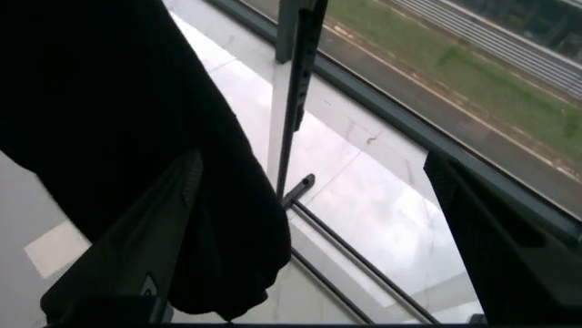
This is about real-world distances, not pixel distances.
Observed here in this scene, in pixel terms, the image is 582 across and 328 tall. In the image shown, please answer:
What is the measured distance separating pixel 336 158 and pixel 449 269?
63.6 centimetres

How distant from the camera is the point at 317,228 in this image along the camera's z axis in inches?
45.39

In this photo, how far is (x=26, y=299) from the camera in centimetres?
85.4

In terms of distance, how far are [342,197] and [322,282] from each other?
367 mm

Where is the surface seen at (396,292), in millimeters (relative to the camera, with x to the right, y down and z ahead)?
(386, 461, 1055)

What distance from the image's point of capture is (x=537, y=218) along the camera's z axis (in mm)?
1209

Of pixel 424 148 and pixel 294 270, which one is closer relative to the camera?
pixel 294 270

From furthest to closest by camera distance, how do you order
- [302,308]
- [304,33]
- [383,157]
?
[383,157] > [302,308] > [304,33]

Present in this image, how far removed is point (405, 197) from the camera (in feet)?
4.246

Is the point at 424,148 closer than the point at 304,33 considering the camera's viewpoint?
No

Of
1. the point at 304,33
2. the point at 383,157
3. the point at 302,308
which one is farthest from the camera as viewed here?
the point at 383,157

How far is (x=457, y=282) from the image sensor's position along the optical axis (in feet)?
3.630

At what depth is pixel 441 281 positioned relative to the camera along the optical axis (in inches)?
43.29

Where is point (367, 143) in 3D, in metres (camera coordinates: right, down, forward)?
(0.386, -0.100, 1.446)

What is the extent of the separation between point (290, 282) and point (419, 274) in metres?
0.495

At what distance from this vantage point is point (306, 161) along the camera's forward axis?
52.47 inches

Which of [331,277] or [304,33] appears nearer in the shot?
[304,33]

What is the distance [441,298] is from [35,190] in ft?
5.007

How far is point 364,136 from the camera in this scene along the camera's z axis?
1.469 meters

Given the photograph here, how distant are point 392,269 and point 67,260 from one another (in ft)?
3.665

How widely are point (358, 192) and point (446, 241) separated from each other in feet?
1.320

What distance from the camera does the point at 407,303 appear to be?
1.042 m

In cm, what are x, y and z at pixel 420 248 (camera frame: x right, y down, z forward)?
(52.4, 33.5, 116.7)
